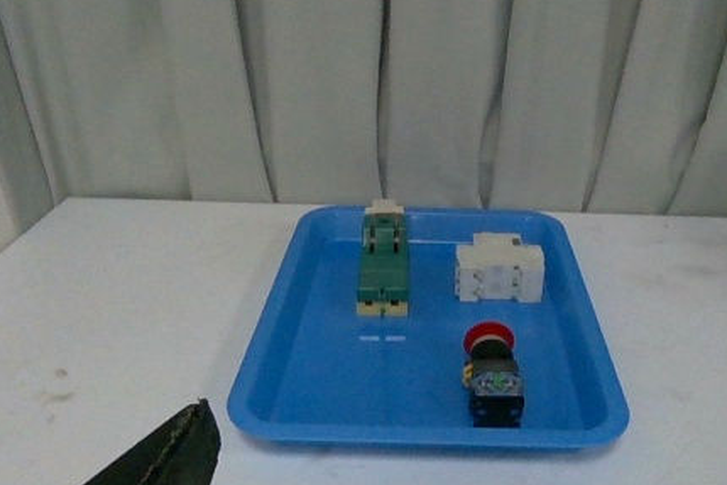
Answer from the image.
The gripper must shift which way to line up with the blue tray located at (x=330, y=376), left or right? I'm going with left.
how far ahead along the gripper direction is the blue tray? Still 33 cm.
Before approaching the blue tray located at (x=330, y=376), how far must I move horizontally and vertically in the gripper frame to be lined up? The gripper should go 8 cm left and 26 cm down.
